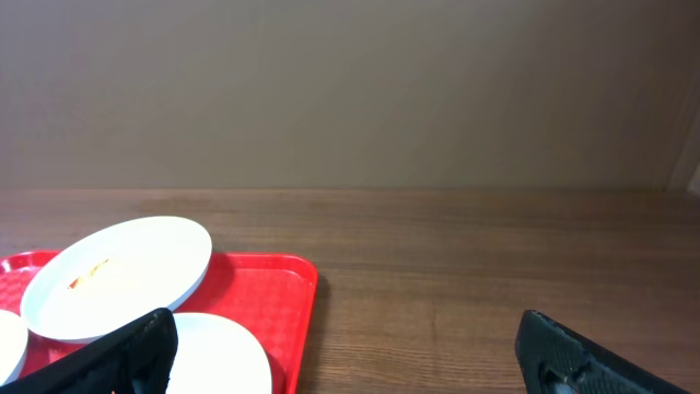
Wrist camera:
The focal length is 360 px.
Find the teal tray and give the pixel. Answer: The camera can't see the teal tray from here.
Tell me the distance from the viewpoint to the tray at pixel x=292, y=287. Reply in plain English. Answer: It's roughly 39.0 cm from the lens.
